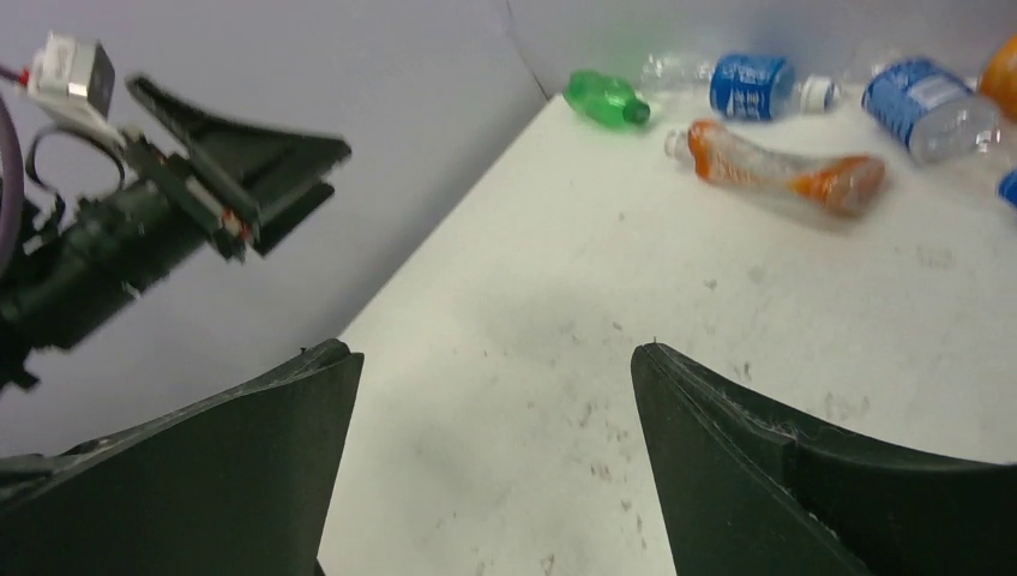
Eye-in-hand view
Which horizontal direction in the frame leads the white cap located at <820, 90> to the green bottle?
Options: right | left
left
Is the green bottle less than 2.6 cm wide?
Options: Yes | No
No
